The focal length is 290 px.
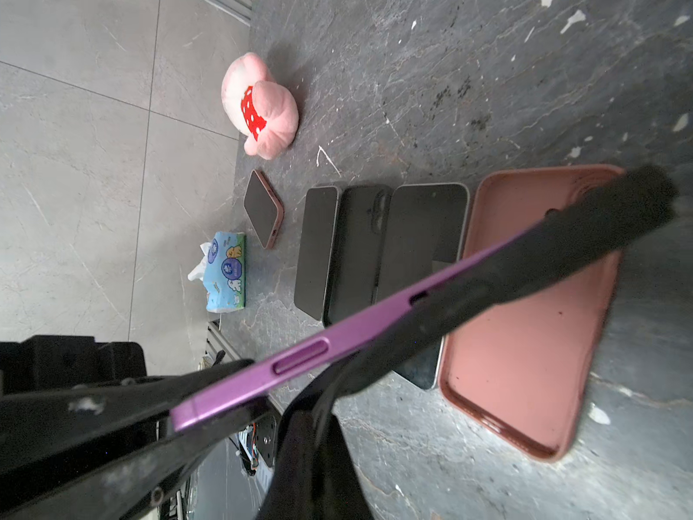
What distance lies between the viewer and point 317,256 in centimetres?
35.1

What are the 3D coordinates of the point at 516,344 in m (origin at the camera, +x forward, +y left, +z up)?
(0.188, -0.102, -0.048)

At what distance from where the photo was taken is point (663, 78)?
0.154m

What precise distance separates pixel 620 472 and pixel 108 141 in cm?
80.5

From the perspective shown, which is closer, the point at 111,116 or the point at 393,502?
the point at 393,502

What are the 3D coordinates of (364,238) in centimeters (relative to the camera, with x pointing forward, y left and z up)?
(29.6, -1.7, 2.0)

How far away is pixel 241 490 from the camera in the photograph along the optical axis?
476 millimetres

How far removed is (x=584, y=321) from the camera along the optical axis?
0.165 m

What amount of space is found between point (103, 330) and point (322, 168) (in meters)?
0.588

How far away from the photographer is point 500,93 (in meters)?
0.209

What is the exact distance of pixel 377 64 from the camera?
0.305 metres

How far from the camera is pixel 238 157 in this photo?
62.6cm

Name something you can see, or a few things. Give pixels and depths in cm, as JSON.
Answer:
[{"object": "empty pink case", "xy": [525, 315], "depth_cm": 18.5}, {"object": "phone case", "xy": [535, 347], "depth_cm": 18.1}]

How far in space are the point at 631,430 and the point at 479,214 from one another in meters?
0.128

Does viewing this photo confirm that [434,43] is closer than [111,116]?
Yes

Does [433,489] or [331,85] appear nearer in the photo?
[433,489]

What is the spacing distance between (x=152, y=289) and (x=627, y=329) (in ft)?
2.457

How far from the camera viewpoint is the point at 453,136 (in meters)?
0.234
